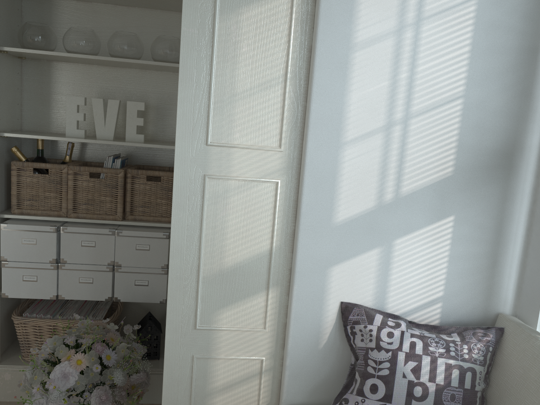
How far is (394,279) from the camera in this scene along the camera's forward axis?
1.65 m

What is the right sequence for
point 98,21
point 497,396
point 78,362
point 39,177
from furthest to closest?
point 98,21 > point 39,177 > point 78,362 > point 497,396

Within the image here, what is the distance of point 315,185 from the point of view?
157 cm

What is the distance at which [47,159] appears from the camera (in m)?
2.75

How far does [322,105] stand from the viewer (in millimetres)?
1534

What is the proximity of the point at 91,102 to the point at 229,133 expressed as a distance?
5.05ft

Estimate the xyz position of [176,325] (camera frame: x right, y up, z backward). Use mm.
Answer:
(-309, -404, -1637)

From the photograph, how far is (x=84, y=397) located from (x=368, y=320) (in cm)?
122

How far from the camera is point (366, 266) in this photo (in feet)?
5.36

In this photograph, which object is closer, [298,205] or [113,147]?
[298,205]

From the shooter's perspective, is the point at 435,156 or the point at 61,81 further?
the point at 61,81

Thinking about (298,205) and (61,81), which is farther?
(61,81)

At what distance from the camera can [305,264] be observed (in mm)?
1612

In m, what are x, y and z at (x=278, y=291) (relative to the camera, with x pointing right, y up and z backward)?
(0.03, -0.30, -1.65)

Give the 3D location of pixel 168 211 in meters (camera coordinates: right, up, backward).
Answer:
(-0.54, -0.05, -2.64)

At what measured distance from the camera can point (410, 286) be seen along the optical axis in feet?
5.45

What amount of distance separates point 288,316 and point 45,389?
1123 millimetres

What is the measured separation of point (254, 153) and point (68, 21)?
5.71 feet

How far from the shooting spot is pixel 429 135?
1584mm

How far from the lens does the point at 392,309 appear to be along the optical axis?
1.67 m

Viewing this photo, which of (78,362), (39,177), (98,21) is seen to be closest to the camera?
(78,362)

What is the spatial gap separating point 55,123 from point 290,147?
176 cm

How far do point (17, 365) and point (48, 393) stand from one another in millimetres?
752
